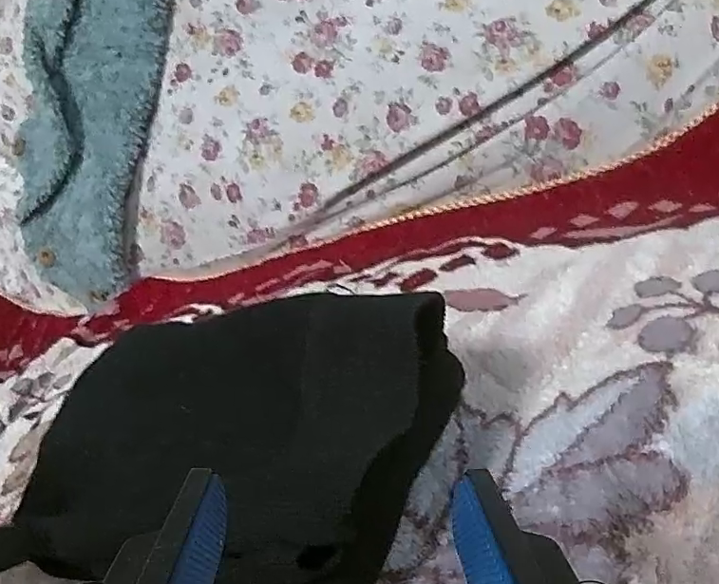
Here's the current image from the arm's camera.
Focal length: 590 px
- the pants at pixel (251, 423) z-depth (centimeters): 23
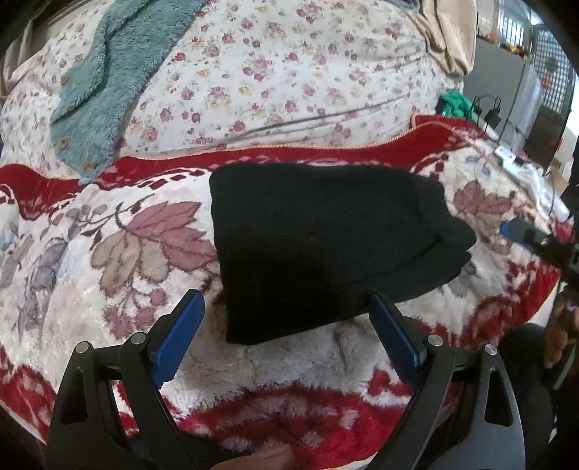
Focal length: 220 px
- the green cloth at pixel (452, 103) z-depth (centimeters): 47
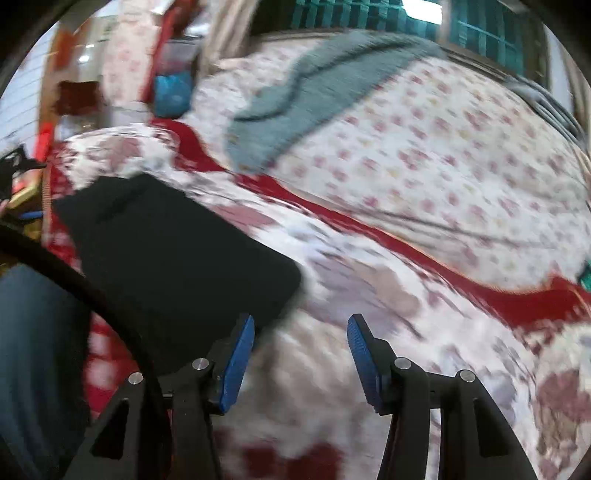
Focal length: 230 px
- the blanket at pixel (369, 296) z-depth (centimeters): 20
